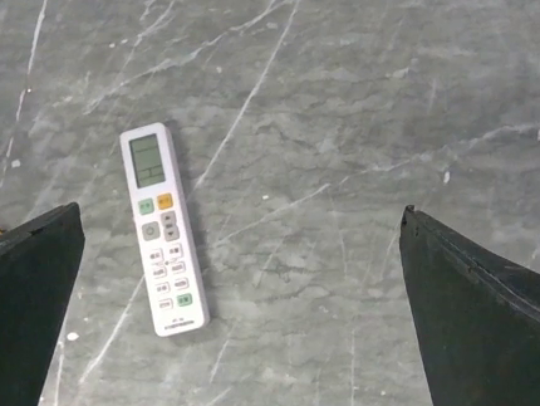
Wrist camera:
> Camera-to-white remote control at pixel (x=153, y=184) range?
39.2 cm
> how much left or right till im lined up with the white remote control
left by 7.0 cm
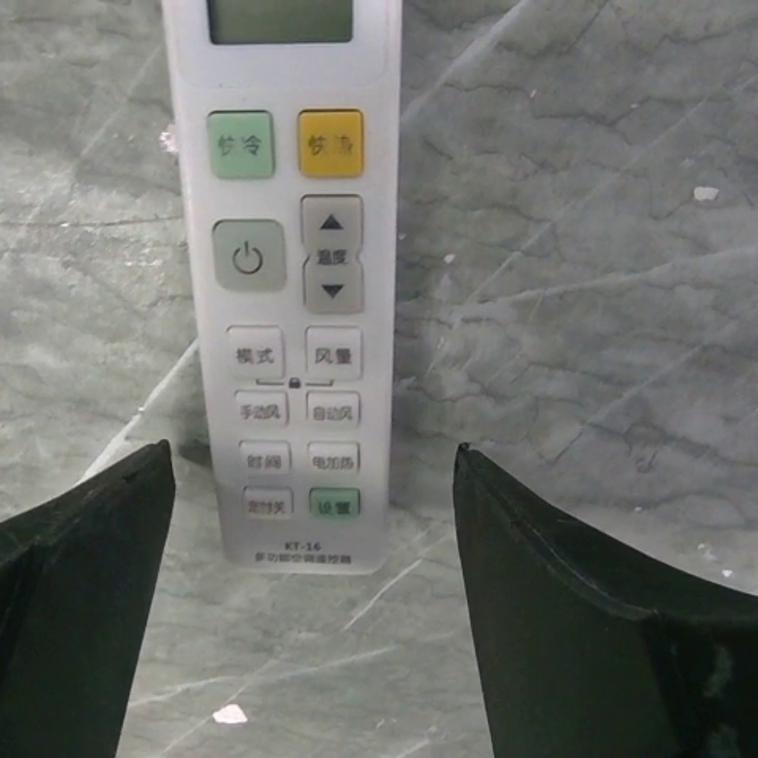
> Camera-to-white remote control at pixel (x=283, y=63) range?
10.2 cm
> how much left or right till im lined up with the white remote control
left by 0.2 cm
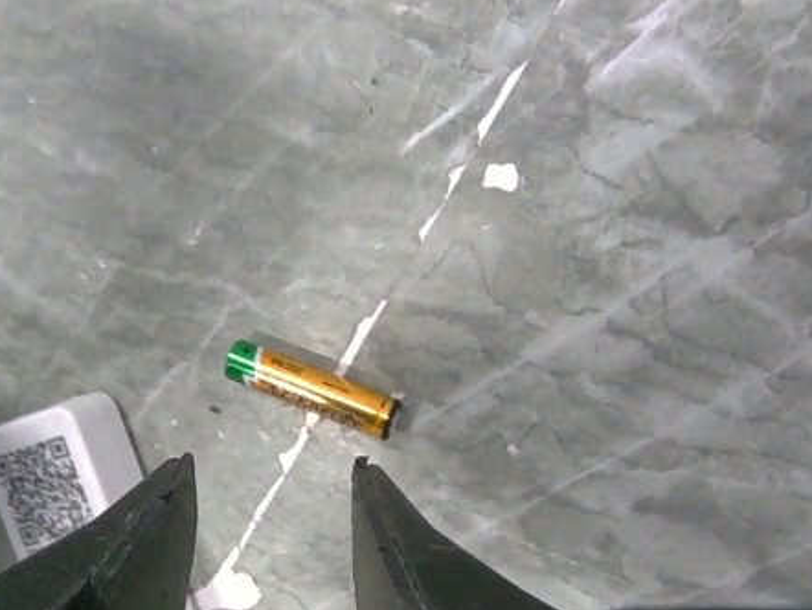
> Camera-to-battery range?
18.5 cm
> how much left or right till im lined up with the battery
right by 0.9 cm
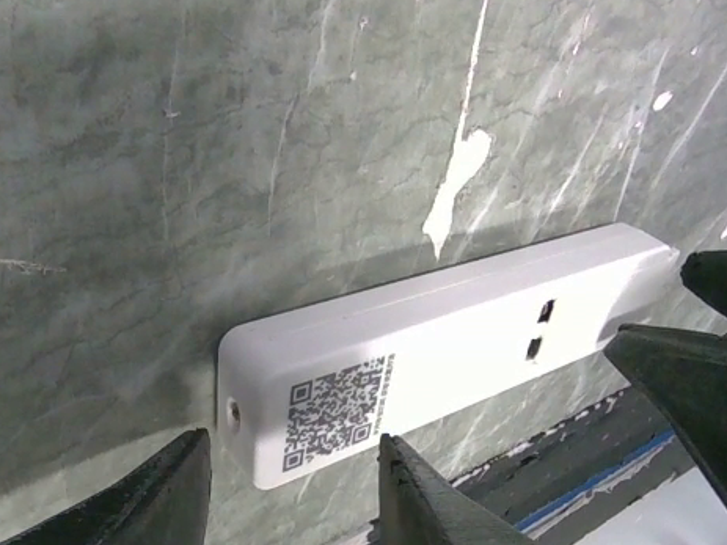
> Camera-to-QR-code label range?
15.3 cm
> how much left or right till im lined up with the QR-code label
right by 1.0 cm
